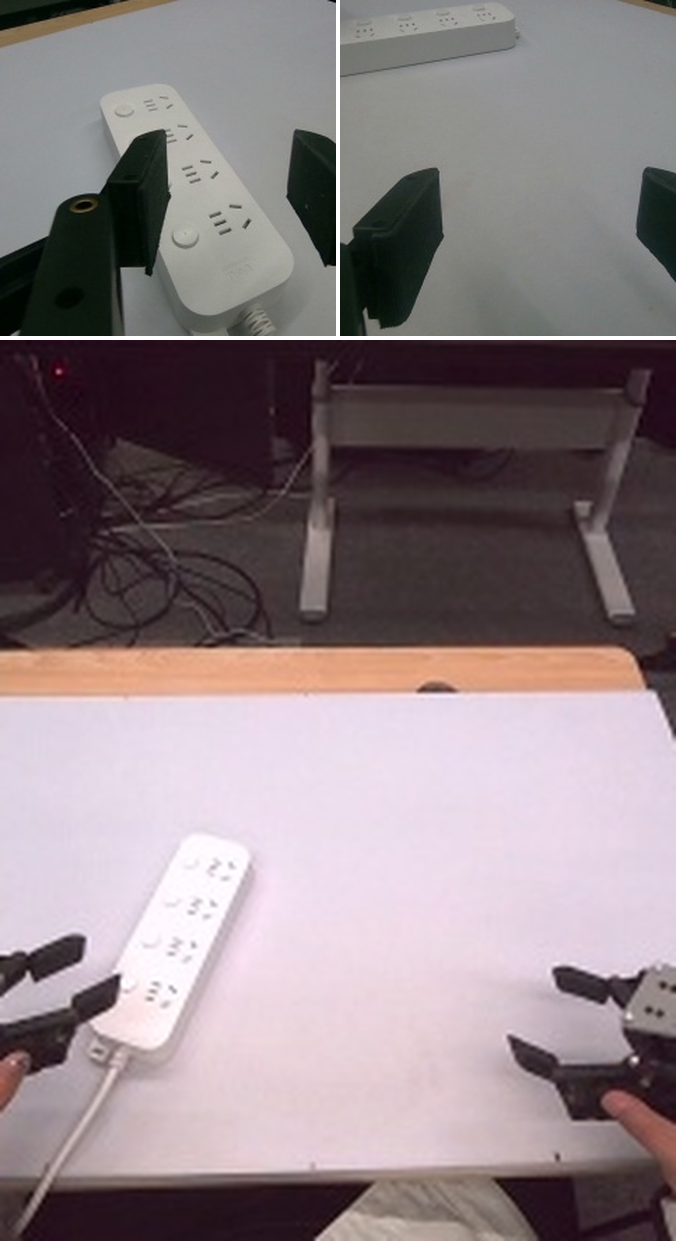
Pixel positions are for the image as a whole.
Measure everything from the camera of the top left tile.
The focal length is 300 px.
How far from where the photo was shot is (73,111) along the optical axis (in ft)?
1.02

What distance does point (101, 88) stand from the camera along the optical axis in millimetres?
338

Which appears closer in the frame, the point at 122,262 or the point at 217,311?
the point at 122,262

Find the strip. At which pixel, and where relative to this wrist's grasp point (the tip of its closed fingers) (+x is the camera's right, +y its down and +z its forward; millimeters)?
[192,203], offset (-9, 20, 81)

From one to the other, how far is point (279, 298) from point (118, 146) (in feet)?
0.49

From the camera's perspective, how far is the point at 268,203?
8.80 inches

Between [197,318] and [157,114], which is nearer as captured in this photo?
[197,318]

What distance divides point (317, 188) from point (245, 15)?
18.95 inches

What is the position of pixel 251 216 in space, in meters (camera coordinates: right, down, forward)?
(0.051, 0.030, 0.181)

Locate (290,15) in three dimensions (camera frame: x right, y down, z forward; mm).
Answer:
(205, -256, 486)

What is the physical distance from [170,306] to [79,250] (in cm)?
13.1

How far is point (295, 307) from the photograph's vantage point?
0.561 ft

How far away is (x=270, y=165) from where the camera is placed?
0.25 m

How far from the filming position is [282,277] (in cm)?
15.4

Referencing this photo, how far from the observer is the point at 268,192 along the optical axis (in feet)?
0.76

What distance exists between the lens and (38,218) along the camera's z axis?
22.4 cm

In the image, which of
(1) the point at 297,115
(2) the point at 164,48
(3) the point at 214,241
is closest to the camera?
(3) the point at 214,241

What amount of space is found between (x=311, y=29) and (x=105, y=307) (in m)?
0.52
